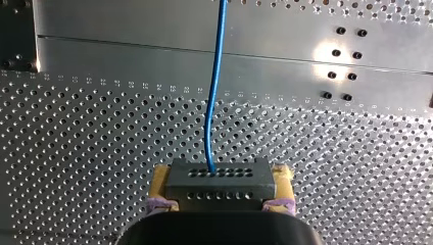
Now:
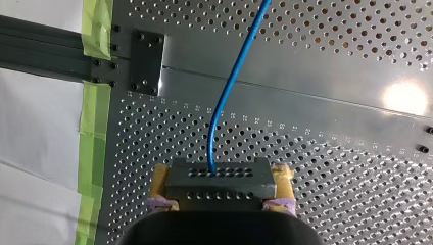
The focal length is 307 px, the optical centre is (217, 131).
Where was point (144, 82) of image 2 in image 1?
[18, 57]
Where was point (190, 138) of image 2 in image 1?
[87, 116]
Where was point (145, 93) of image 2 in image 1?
[23, 70]
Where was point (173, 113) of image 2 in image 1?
[61, 90]
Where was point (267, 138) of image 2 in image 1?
[173, 104]
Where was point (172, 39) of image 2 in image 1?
[42, 1]
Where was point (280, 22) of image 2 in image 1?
out of view
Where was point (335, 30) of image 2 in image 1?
out of view
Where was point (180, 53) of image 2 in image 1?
[55, 18]
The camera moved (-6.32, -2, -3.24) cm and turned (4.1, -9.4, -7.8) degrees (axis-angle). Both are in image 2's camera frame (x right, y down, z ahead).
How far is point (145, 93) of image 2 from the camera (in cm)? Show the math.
Match in image 1: (23, 70)
Lens distortion: small
Corrected for the turn = (23, 70) rotated by (-4.1, 9.4, 7.8) degrees = (97, 76)
Parallax in x = 97 - 145 = -48 px
Pixels from centre = 97 - 217 = -120 px
Depth = (focal length * move right - pixels from centre * move ahead) / parallax = (307 * (-6.32) - (-120) * (-3.24)) / (-48) = (-1940.24 - 388.8) / (-48) = -2329.04 / (-48) = 48.5 cm
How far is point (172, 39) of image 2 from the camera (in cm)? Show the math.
Match in image 1: (42, 1)
Lens distortion: small
Corrected for the turn = (42, 1) rotated by (-4.1, 9.4, 7.8) degrees = (123, 17)
Parallax in x = 123 - 172 = -49 px
Pixels from centre = 123 - 217 = -94 px
Depth = (focal length * move right - pixels from centre * move ahead) / parallax = (307 * (-6.32) - (-94) * (-3.24)) / (-49) = (-1940.24 - 304.56) / (-49) = -2244.8 / (-49) = 45.8 cm
